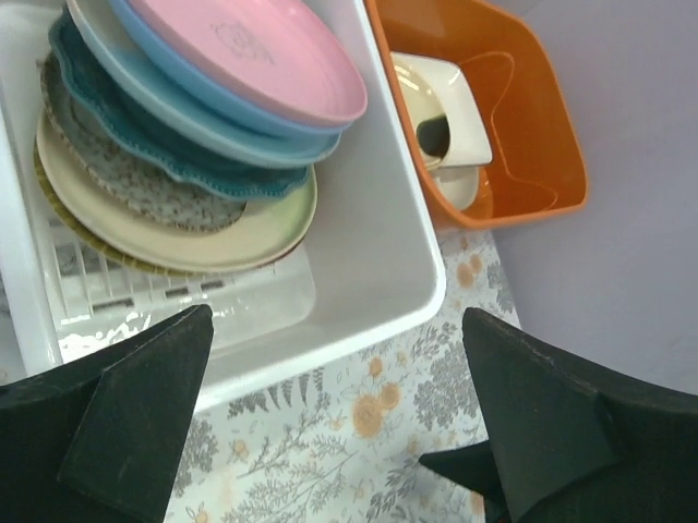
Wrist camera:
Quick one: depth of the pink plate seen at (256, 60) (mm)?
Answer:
314 millimeters from the camera.
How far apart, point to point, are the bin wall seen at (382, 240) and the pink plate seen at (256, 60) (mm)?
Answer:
Around 171 millimeters.
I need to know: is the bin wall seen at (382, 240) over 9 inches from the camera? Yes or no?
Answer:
Yes.
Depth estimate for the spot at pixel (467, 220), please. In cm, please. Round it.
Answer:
About 38 centimeters.
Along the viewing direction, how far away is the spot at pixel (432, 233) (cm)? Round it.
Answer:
About 35 centimeters.
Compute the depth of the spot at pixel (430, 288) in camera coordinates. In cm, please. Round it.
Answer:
Roughly 34 centimeters from the viewpoint.
